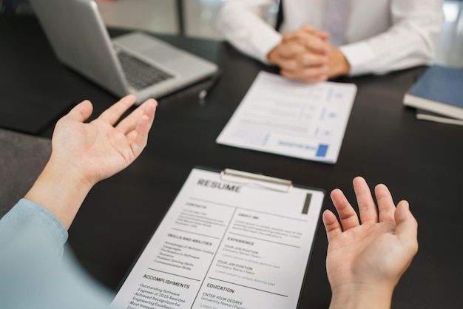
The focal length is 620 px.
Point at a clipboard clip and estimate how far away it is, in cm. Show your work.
Pixel: (256, 180)
Endpoints: (220, 174), (292, 186)
Apparent size = √((292 - 220)² + (186 - 174)²) = 73 px
True size ≈ 11.5 cm
Distance from the camera = focal length × true size / apparent size = 620 × 11.5 / 73 = 97.7 cm
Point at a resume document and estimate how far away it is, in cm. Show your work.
Pixel: (292, 117)
Endpoints: (227, 123), (350, 113)
Apparent size = √((350 - 227)² + (123 - 113)²) = 123 px
True size ≈ 22.4 cm
Distance from the camera = focal length × true size / apparent size = 620 × 22.4 / 123 = 112.9 cm
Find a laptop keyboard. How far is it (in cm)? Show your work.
Pixel: (140, 72)
Endpoints: (119, 60), (171, 77)
Apparent size = √((171 - 119)² + (77 - 60)²) = 55 px
True size ≈ 10.9 cm
Distance from the camera = focal length × true size / apparent size = 620 × 10.9 / 55 = 122.9 cm
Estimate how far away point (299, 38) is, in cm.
125.0
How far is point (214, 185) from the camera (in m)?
0.990
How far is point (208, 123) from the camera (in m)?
1.134
